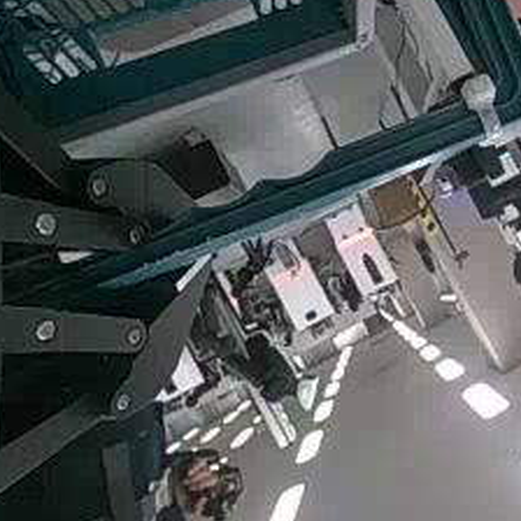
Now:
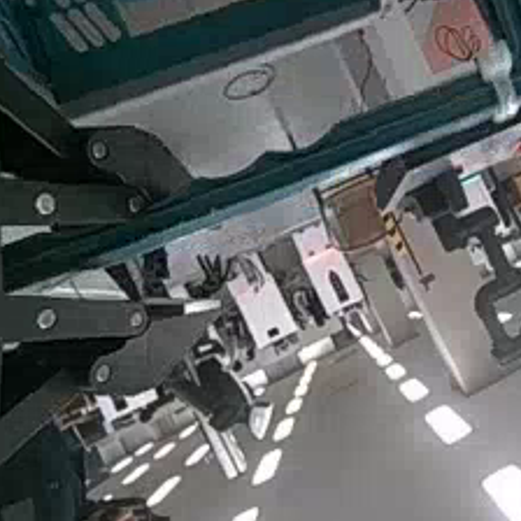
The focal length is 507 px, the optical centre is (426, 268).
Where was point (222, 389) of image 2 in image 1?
[270, 363]
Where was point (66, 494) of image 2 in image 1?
[153, 442]
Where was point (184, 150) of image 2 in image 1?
[224, 135]
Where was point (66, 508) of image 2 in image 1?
[154, 454]
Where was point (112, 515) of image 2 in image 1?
[189, 463]
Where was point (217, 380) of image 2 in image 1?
[265, 354]
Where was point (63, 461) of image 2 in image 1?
[146, 409]
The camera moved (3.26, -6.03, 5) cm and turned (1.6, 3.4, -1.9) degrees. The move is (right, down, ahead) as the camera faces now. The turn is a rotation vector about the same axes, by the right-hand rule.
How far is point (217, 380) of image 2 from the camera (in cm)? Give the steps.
Match in image 1: (265, 354)
Lens distortion: small
Corrected for the turn = (265, 354) rotated by (-1.6, -3.4, 1.9) degrees = (227, 365)
Parallax in y = 365 - 380 = -15 px
Pixels from centre = 365 - 268 = 97 px
Depth = (focal length * move down - pixels from centre * move ahead) / parallax = (507 * (-6.03) - 97 * 5) / (-15) = (-3057.21 - 485) / (-15) = -3542.21 / (-15) = 236.1 cm
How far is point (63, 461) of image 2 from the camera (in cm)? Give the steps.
Match in image 1: (146, 409)
Lens distortion: small
Corrected for the turn = (146, 409) rotated by (-1.6, -3.4, 1.9) degrees = (98, 419)
Parallax in y = 419 - 461 = -42 px
Pixels from centre = 419 - 268 = 151 px
Depth = (focal length * move down - pixels from centre * move ahead) / parallax = (507 * (-6.03) - 151 * 5) / (-42) = (-3057.21 - 755) / (-42) = -3812.21 / (-42) = 90.8 cm
